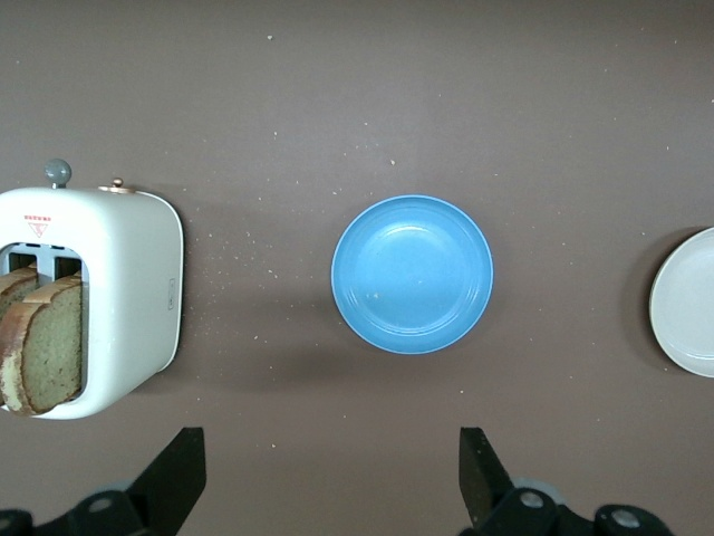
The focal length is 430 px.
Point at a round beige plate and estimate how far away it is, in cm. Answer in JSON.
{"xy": [692, 302], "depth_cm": 55.4}
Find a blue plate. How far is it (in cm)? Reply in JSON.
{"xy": [413, 275], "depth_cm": 54.8}
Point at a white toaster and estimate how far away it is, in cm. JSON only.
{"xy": [124, 279], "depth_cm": 41.1}
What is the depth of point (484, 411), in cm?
58.2
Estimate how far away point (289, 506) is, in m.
0.603
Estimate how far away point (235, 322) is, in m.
0.566
